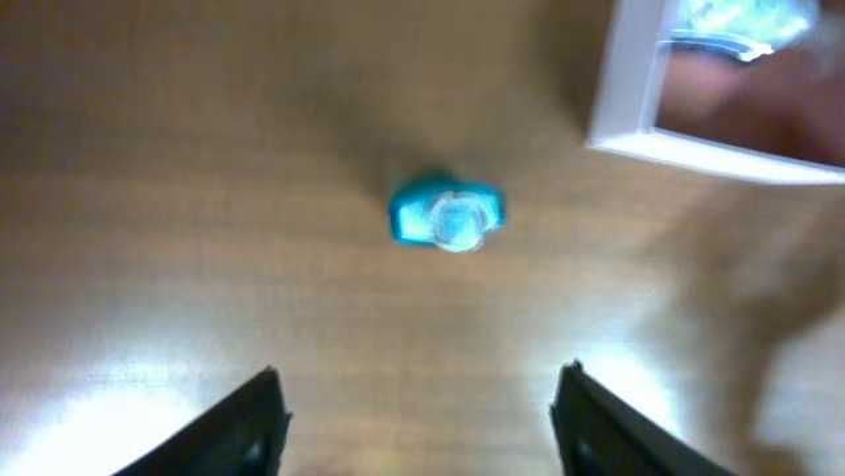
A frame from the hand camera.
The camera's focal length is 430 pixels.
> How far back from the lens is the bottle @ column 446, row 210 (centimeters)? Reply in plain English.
Depth: 22.5 cm.
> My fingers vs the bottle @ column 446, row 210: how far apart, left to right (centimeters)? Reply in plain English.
It's 1.2 cm to the right.
